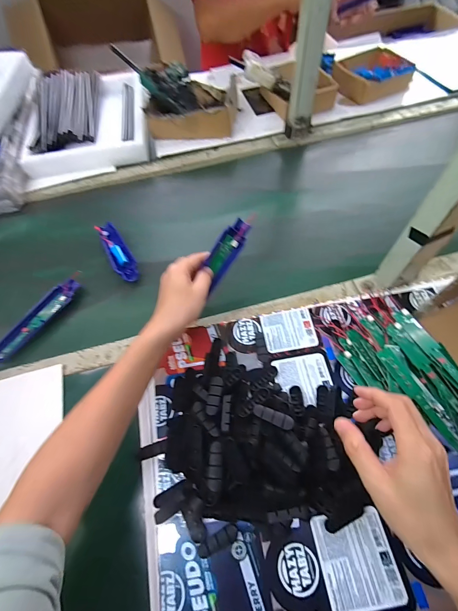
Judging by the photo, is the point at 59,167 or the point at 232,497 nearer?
the point at 232,497

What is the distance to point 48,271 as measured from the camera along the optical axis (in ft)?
2.446

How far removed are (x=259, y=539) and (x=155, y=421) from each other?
0.616ft

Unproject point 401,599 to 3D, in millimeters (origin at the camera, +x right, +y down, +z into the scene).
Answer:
(177, 302, 296)

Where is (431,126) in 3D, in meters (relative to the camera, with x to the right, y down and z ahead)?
(0.475, -0.419, 0.675)

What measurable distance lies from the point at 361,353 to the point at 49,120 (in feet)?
2.864

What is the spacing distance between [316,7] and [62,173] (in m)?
0.645

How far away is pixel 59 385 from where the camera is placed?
44.0 centimetres

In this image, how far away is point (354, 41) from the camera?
37.19 inches

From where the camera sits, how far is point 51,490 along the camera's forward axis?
271 mm

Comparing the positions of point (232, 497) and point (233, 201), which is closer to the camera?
point (232, 497)

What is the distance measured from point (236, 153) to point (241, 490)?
70.0 centimetres

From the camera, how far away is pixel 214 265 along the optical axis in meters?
0.442

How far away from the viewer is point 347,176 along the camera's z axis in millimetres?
661

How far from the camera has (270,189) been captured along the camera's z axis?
2.273 ft

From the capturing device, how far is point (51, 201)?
2.296 feet

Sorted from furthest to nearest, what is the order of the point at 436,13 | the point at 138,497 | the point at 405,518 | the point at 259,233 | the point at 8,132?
the point at 436,13 > the point at 8,132 > the point at 259,233 > the point at 138,497 > the point at 405,518

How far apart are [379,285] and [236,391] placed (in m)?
0.304

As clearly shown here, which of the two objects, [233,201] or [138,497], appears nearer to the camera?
[138,497]

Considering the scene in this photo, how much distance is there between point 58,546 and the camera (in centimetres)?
25.1

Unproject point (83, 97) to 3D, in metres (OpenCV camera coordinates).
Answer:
(-0.391, -0.559, 0.775)

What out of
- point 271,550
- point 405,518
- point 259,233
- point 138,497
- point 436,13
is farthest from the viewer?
point 436,13

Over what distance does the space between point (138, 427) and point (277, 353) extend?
0.736 feet
